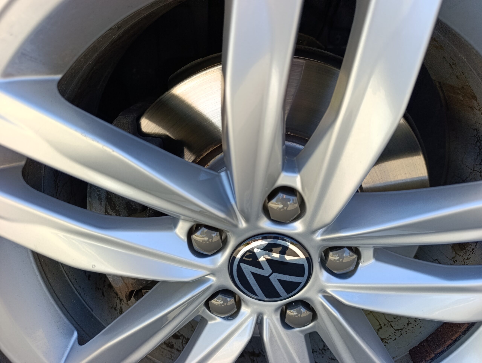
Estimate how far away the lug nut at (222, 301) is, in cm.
28.0
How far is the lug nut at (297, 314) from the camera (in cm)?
28.1
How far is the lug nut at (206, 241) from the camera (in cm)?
25.5
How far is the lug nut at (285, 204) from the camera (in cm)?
24.0
